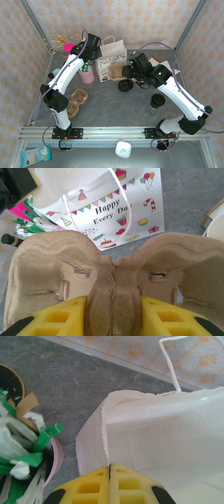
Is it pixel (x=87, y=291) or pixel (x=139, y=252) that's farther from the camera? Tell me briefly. Looks like pixel (x=87, y=291).
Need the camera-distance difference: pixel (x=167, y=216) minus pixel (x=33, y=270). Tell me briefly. Pixel (x=167, y=216) is 31.5 centimetres farther back.
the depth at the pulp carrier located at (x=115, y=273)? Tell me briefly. I'd say 8.0 centimetres.
